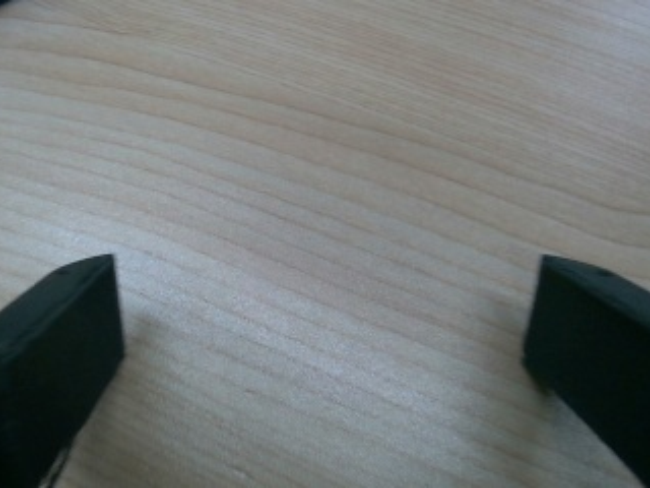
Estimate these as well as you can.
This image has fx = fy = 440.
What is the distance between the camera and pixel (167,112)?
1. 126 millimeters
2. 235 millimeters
1
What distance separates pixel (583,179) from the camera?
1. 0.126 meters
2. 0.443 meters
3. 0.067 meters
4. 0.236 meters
1
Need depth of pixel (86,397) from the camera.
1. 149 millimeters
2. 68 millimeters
2
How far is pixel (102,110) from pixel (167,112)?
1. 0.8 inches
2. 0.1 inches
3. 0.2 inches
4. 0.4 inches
1
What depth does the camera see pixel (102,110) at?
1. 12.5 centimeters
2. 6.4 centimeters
1
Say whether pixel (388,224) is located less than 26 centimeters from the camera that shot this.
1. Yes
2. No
1
